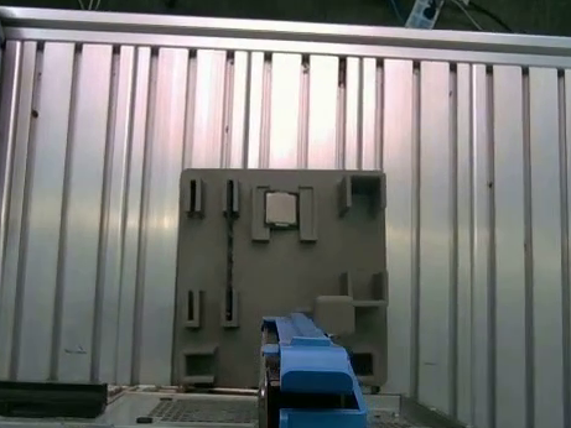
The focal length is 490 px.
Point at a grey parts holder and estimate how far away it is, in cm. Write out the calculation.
Pixel: (271, 241)
Edges: (177, 278), (387, 278)
Size in pixels = 387 - 177 = 210 px
Actual size ≈ 20.3 cm
Distance = focal length · actual size / size in pixels = 490 · 20.3 / 210 = 47.4 cm
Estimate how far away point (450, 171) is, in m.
0.519
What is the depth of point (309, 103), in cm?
51.8
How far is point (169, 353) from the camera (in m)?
0.488
